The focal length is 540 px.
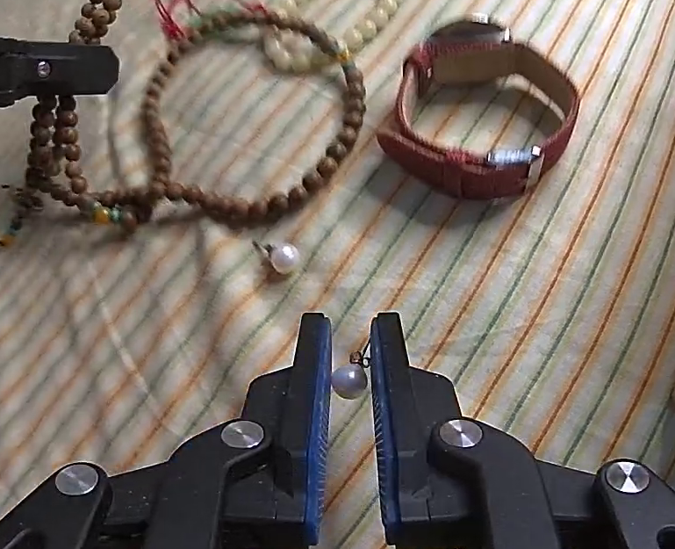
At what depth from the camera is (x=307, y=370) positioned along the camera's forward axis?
3.94 inches

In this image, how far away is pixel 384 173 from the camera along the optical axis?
0.557ft

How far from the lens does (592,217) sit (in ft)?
0.491

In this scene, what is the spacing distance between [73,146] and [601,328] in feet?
0.615

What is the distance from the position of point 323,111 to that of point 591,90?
96 millimetres

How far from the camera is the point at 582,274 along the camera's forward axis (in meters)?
0.145

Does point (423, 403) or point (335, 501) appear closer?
point (423, 403)

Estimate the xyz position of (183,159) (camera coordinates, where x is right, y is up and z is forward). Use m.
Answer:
(-0.057, 0.041, 0.189)

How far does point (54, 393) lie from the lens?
0.545ft

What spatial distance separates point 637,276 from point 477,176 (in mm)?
57

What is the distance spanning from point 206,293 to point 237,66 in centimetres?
9.5

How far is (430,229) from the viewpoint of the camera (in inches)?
6.29

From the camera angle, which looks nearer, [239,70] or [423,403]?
[423,403]

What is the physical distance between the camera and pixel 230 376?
0.155m

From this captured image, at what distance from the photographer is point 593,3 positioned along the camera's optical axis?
18.0cm

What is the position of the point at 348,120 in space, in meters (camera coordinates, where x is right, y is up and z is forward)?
(0.004, 0.052, 0.179)

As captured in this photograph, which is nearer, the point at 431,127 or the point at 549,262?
the point at 549,262

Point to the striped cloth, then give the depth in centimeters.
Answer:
(264, 124), 18.7 centimeters

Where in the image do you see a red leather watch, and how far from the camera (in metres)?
[485,111], 0.172 metres

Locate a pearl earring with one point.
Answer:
[348, 379]
